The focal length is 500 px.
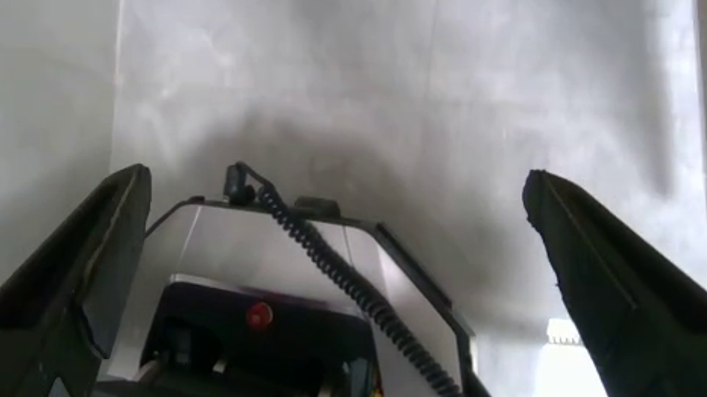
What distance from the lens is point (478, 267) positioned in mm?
733

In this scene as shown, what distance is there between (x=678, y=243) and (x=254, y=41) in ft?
2.208

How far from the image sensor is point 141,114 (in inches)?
33.99

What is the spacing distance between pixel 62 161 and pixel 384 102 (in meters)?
0.539

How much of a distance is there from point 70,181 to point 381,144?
53.1 centimetres

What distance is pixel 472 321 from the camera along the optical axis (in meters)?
0.736

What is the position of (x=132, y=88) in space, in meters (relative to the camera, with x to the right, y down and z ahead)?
(-0.402, -0.200, 0.864)

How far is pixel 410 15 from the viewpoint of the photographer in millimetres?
744

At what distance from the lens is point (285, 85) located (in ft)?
2.606

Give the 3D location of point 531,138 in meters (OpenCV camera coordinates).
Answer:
(0.243, -0.083, 0.708)

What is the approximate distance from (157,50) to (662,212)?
814mm

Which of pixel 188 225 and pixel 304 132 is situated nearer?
pixel 188 225

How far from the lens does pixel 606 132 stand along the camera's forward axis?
2.254 ft

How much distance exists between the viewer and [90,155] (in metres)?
0.840

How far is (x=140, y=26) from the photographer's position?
2.798 feet

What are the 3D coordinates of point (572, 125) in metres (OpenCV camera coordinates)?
(0.292, -0.099, 0.696)

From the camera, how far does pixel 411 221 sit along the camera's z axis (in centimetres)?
75.2

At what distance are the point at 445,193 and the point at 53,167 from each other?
0.627 meters

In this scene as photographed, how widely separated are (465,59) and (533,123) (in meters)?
0.131
